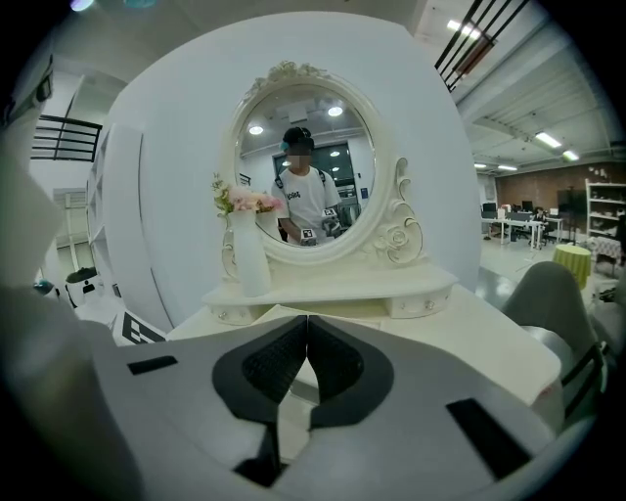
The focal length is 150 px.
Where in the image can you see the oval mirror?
[308,177]

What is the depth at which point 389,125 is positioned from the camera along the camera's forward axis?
12.89 inches

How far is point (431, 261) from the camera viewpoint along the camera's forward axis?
0.378 metres

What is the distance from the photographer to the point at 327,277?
17.15 inches

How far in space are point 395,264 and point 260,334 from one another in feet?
1.382

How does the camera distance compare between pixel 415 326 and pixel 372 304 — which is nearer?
pixel 415 326

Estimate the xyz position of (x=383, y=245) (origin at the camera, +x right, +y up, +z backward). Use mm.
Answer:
(204, 4, -393)

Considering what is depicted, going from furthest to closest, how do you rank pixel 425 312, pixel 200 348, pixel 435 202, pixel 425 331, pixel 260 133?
pixel 260 133
pixel 435 202
pixel 425 312
pixel 425 331
pixel 200 348

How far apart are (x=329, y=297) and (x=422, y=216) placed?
348 millimetres

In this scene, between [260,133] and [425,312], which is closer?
[425,312]

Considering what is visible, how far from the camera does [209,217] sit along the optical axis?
1.530ft

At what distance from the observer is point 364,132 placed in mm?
369

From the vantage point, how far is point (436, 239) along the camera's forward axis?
0.368m

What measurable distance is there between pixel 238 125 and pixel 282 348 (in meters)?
0.609

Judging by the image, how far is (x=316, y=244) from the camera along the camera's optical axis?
0.448 metres

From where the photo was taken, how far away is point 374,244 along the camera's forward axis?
1.312ft

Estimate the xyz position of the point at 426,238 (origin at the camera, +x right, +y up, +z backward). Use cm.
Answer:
(34.0, 2.4, -37.1)

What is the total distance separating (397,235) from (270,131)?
0.525 meters
